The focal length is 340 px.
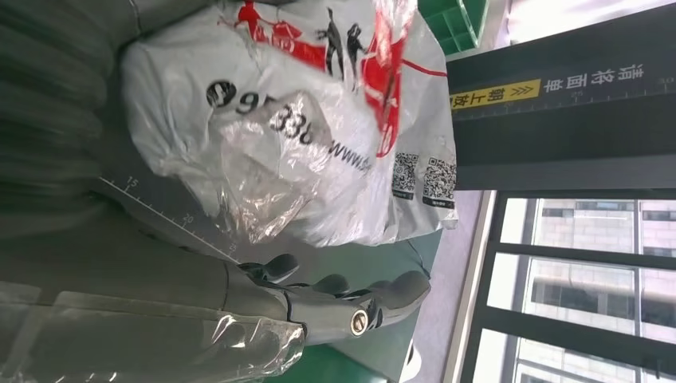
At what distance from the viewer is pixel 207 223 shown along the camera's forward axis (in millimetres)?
283

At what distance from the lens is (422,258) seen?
618mm

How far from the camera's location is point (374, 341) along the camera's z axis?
1.750ft
